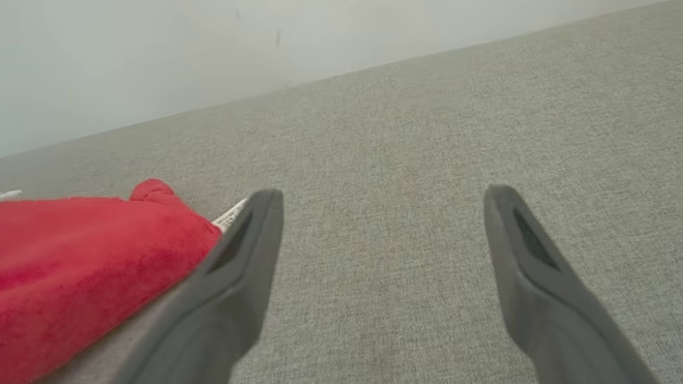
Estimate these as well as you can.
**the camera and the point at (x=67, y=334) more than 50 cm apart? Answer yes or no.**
No.

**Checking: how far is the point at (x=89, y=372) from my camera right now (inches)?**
That's 8.6 in.

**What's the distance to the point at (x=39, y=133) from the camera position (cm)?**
Approximately 65.0 cm.

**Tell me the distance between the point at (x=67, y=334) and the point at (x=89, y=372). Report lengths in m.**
Just about 0.019 m.

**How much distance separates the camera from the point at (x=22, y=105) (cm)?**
The camera is 63.2 cm from the point at (x=22, y=105).

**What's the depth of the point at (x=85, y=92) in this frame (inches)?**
I'd estimate 24.3 in.

